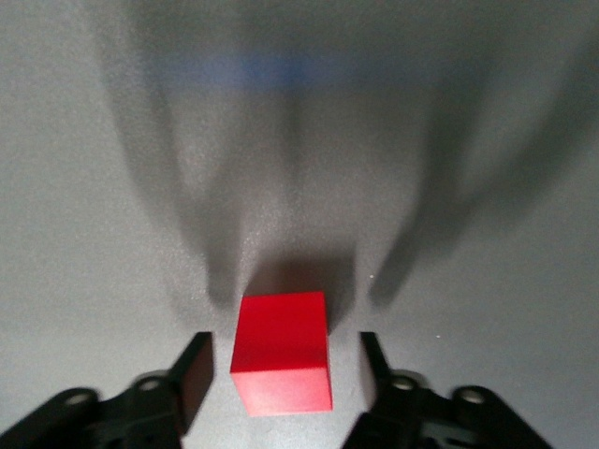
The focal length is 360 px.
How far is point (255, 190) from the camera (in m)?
0.119
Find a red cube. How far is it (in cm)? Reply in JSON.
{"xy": [279, 365], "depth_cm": 12.5}
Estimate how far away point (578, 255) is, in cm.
13.5
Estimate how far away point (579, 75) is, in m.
0.097
